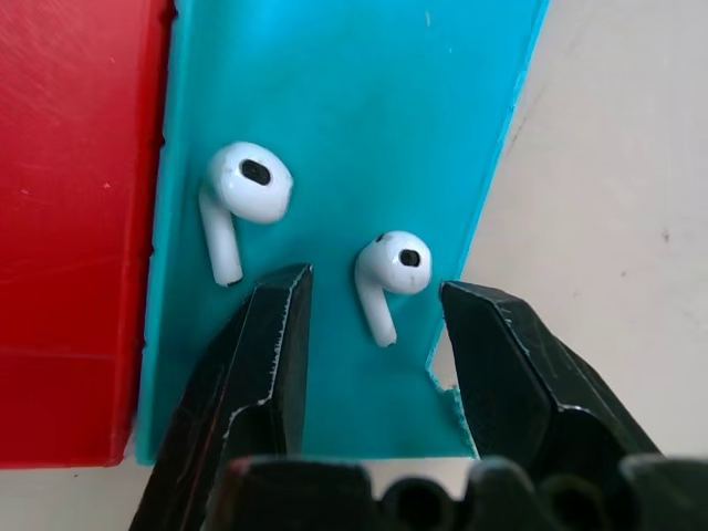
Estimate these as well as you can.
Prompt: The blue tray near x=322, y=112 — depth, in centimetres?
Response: The z-distance from the camera to the blue tray near x=322, y=112 is 9.4 centimetres.

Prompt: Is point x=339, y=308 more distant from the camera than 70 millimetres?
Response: yes

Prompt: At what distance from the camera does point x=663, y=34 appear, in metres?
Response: In camera coordinates, point x=663, y=34 has a depth of 0.111 metres.

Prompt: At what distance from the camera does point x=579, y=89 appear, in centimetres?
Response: The distance between the lens and point x=579, y=89 is 10.7 centimetres.

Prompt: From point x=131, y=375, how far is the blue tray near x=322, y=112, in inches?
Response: As the crow flies, point x=131, y=375 to the blue tray near x=322, y=112 is 2.6 inches.

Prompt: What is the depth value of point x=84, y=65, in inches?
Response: Point x=84, y=65 sits 2.8 inches from the camera.

